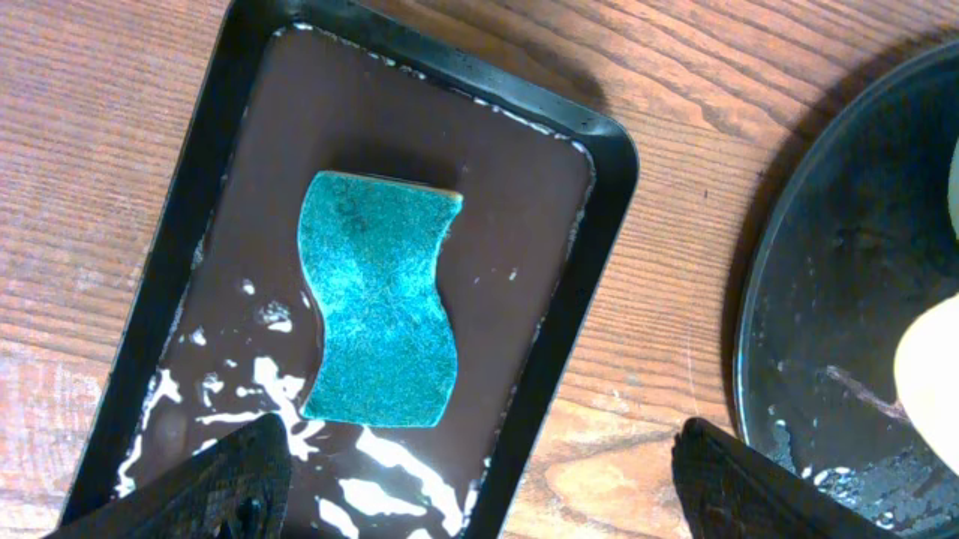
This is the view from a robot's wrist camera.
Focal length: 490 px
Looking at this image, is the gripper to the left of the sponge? no
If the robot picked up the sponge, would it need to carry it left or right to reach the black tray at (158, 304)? left
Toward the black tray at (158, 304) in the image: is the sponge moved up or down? down
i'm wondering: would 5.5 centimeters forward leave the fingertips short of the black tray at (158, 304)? yes
